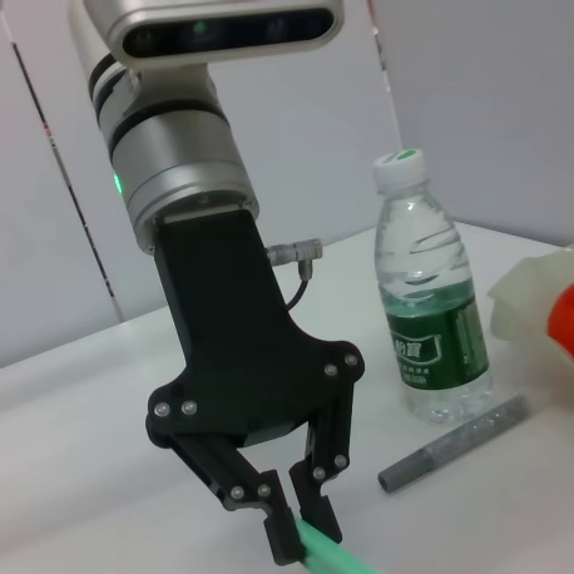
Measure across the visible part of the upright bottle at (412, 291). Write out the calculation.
Real size ≈ 5.7 cm
Edge pixels: (381, 298), (471, 279)
Size in pixels = √((471 - 381)² + (298 - 279)²) = 92 px
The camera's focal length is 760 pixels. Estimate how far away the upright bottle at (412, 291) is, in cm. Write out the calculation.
Distance = focal length · real size / size in pixels = 760 · 5.7 / 92 = 47.1 cm
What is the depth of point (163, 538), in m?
0.470
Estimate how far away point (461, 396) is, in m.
0.491
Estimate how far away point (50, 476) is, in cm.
58.3
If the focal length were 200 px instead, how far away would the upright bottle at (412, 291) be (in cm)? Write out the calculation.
Distance = focal length · real size / size in pixels = 200 · 5.7 / 92 = 12.4 cm
